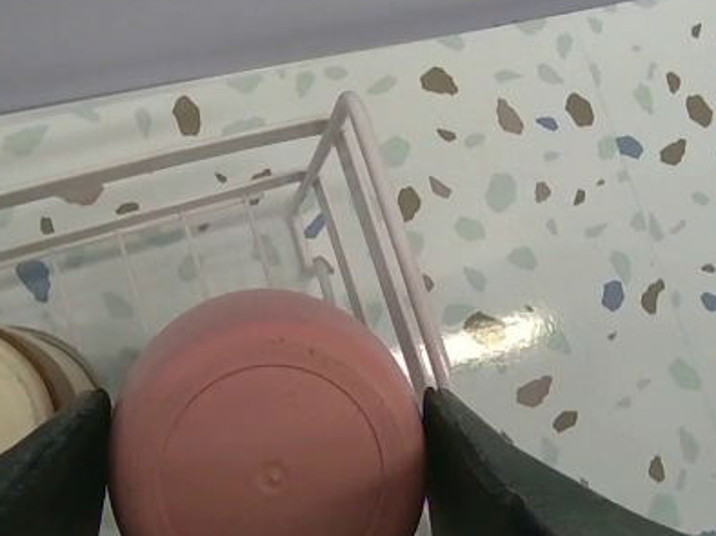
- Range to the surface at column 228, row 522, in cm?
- It's roughly 11.7 cm from the lens.
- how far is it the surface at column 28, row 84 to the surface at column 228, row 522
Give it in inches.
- Roughly 10.4 in in a straight line.
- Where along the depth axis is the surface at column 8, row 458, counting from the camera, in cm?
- Estimated at 10.1 cm.
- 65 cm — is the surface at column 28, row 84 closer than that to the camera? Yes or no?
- yes
